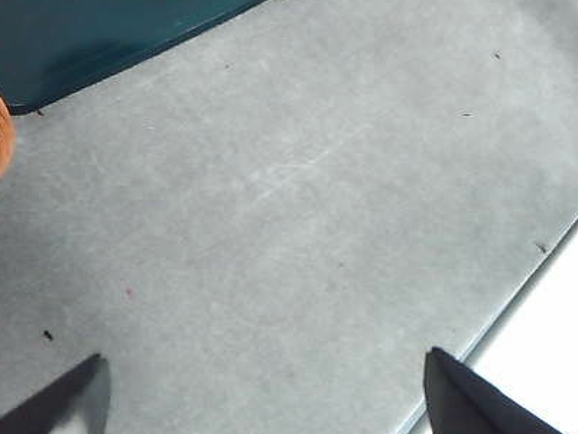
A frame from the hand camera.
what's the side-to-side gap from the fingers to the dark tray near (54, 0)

Left 12.6 cm

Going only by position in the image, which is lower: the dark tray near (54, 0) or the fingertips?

The fingertips

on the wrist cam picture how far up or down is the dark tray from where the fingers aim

Up 5.2 cm

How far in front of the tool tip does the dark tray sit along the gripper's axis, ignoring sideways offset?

29.6 cm

